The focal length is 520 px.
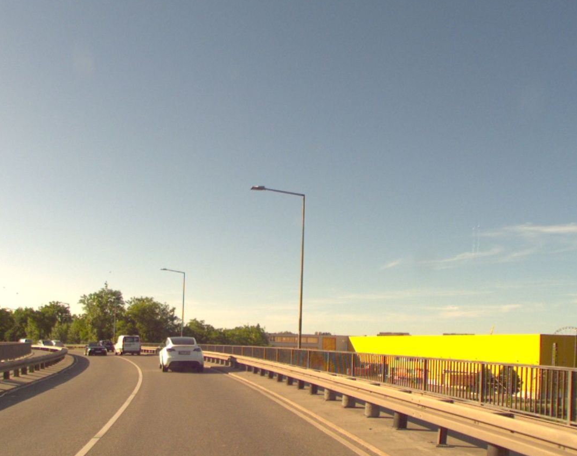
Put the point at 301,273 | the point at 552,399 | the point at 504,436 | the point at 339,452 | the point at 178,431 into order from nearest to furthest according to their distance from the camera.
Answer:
the point at 504,436, the point at 339,452, the point at 178,431, the point at 552,399, the point at 301,273

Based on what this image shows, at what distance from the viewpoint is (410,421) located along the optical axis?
8.76m

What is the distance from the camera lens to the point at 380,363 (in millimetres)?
16094

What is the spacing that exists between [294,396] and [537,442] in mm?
8346

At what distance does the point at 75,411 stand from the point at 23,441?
3243 millimetres

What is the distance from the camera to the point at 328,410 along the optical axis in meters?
10.2

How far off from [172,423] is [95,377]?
12089 mm

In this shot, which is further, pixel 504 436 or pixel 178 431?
pixel 178 431

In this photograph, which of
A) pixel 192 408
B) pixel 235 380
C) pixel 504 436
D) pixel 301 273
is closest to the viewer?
pixel 504 436

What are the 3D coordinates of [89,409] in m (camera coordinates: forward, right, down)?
(10.57, -4.38, 3.85)

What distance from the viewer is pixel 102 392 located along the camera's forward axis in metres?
13.9

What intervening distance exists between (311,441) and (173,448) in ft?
6.66

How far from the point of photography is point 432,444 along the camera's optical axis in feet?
22.4

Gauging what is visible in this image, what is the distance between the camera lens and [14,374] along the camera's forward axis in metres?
18.7

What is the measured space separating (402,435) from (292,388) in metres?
7.26

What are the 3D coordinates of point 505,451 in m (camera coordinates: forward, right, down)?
(5.65, 2.32, 2.37)

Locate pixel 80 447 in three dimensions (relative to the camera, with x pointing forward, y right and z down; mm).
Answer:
(6563, -2890, 2961)

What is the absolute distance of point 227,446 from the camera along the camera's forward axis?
6.85 meters

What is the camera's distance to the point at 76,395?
42.9 ft

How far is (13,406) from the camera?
10.7m

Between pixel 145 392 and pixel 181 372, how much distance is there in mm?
8291

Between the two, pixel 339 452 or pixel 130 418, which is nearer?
pixel 339 452

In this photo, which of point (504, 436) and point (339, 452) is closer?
point (504, 436)
